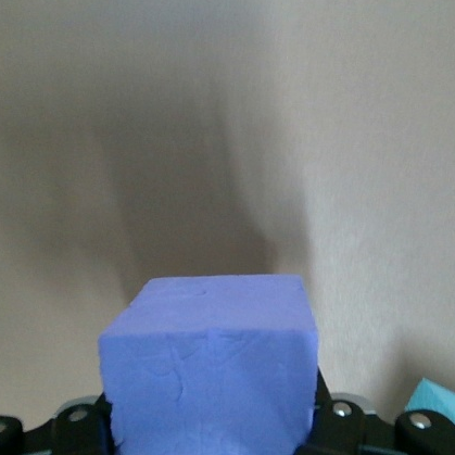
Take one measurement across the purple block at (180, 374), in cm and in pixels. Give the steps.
Real size ≈ 5.6 cm
Edges: (101, 374), (316, 374)
Apparent size = 316 - 101 = 215 px
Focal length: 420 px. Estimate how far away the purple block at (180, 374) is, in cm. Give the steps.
Distance from the camera = focal length × real size / apparent size = 420 × 5.6 / 215 = 10.9 cm
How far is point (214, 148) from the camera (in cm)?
19.6
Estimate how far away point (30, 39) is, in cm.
19.2
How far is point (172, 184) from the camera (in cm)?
19.7
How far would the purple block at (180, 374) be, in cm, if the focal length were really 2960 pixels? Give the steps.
Distance from the camera = focal length × real size / apparent size = 2960 × 5.6 / 215 = 77.1 cm
